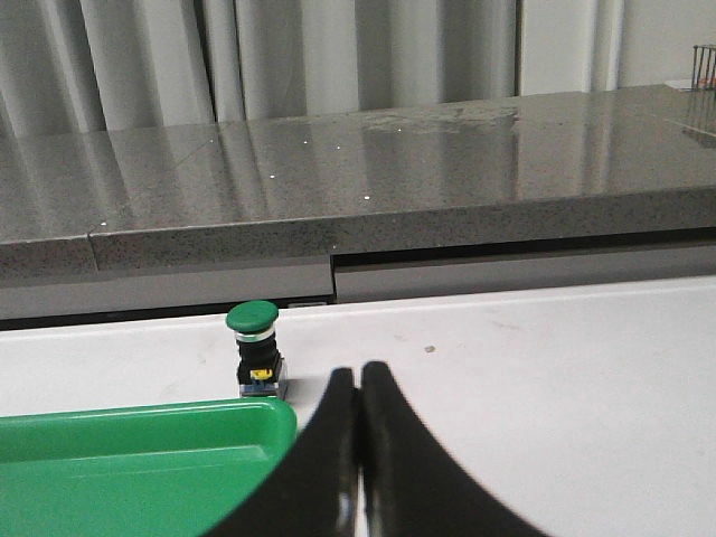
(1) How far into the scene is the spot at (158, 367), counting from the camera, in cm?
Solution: about 48 cm
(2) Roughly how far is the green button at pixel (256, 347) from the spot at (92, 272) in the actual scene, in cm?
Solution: about 24 cm
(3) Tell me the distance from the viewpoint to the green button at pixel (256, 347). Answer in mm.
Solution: about 395 mm
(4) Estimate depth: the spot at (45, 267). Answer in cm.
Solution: about 54 cm
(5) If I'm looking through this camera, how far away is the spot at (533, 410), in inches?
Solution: about 15 in
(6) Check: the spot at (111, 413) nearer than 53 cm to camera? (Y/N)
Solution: Y
